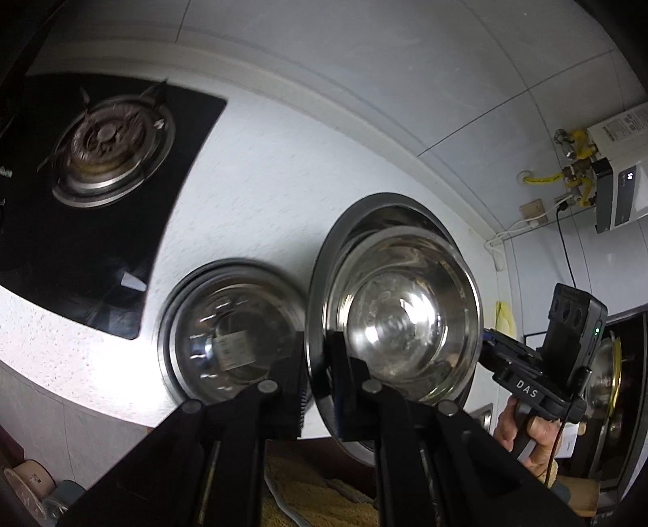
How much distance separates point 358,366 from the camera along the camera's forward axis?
100 millimetres

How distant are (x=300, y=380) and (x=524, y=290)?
0.946m

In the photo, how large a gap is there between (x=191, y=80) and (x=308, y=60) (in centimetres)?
21.2

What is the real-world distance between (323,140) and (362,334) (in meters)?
0.392

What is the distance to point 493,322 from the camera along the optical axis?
2.234 feet

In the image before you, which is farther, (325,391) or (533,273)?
(533,273)

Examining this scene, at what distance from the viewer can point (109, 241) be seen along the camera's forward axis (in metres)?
0.207

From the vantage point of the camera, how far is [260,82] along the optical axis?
347 mm

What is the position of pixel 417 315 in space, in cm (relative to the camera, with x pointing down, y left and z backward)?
(3.3, -7.4, -18.1)

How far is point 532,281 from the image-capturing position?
0.650 m

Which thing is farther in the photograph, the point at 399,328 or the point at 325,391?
the point at 399,328

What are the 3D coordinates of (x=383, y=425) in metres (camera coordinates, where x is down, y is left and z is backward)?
(0.045, -0.018, -0.062)

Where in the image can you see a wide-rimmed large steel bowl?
[365,219]

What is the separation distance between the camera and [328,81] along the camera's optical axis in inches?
14.00

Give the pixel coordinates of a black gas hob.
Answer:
(109, 158)

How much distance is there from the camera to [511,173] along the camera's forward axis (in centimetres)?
47.2

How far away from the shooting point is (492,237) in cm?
75.7

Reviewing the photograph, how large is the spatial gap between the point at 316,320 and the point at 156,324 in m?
0.211

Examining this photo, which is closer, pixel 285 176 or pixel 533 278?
pixel 285 176

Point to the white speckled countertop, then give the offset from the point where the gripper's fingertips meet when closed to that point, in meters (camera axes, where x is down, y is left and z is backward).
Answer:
(263, 170), offset (-0.187, 0.086, -0.213)

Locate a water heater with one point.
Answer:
[619, 162]

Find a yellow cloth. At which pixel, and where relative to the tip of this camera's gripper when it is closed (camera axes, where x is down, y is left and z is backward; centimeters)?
(504, 316), offset (11.4, -61.6, -53.4)

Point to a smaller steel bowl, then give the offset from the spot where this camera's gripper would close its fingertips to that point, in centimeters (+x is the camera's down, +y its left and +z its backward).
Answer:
(397, 324), offset (0.4, -5.7, -4.6)
